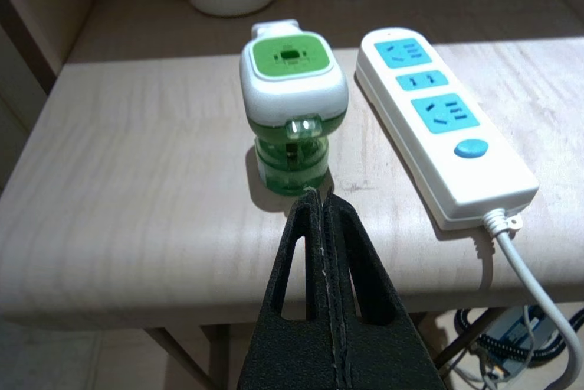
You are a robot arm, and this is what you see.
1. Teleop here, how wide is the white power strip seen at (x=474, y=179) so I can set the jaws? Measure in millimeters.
About 57 mm
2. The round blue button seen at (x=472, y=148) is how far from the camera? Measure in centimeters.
About 22 cm
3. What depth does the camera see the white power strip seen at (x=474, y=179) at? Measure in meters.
About 0.21 m
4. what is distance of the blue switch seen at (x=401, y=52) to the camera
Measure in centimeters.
About 27 cm
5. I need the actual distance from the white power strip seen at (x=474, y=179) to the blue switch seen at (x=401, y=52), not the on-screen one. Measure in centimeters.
About 12 cm
